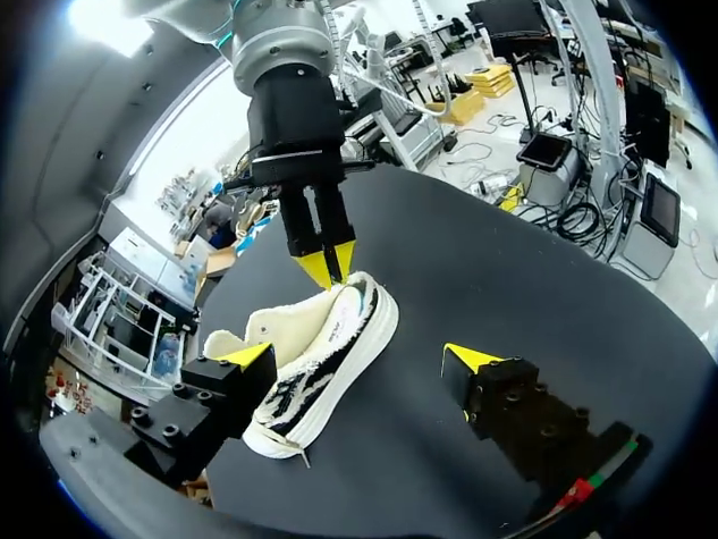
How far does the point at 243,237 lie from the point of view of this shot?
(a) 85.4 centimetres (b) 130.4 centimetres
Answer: (b)
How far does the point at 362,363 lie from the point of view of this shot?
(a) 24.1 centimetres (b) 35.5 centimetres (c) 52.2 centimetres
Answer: (a)
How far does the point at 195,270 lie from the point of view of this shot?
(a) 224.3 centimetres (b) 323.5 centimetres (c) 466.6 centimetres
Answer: (b)
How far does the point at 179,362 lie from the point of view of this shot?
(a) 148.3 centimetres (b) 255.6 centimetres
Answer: (b)
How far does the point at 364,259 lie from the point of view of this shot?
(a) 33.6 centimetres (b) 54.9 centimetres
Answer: (a)
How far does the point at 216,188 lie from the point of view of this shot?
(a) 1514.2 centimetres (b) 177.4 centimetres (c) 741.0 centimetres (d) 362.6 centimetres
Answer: (d)
